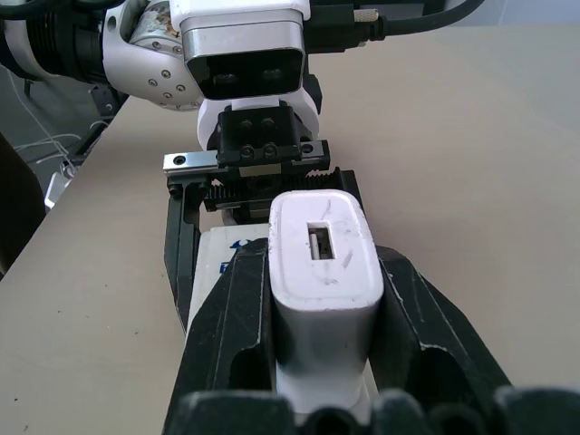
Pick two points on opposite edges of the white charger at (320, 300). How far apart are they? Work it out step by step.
True span ≈ 2.0 cm
Opposite edges: (276, 303), (380, 297)
Span in the image = √((380 - 276)² + (303 - 297)²) = 104 px
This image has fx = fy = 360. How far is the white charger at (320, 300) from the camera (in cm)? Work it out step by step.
Depth = focal length · true span / span in the image = 360 · 2.0 / 104 = 6.9 cm
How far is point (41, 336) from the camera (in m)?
0.16
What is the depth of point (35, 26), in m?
0.21
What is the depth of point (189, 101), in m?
0.23
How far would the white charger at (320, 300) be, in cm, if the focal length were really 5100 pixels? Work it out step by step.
Depth = focal length · true span / span in the image = 5100 · 2.0 / 104 = 98.1 cm
